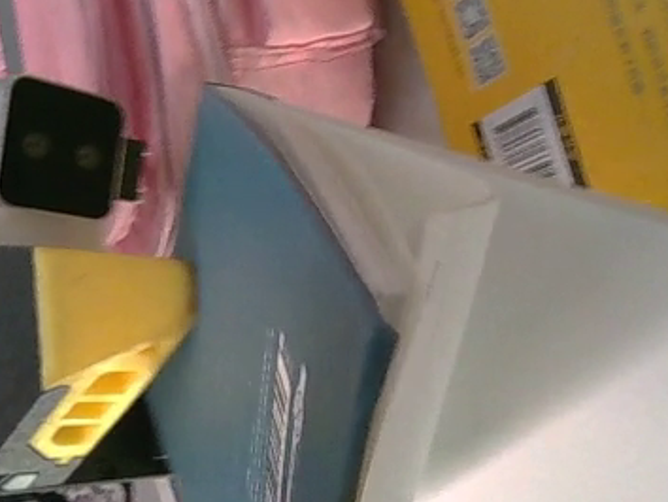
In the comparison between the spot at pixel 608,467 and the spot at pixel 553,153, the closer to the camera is the spot at pixel 608,467.
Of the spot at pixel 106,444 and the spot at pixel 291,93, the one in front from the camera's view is the spot at pixel 106,444.
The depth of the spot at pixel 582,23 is eight inches.
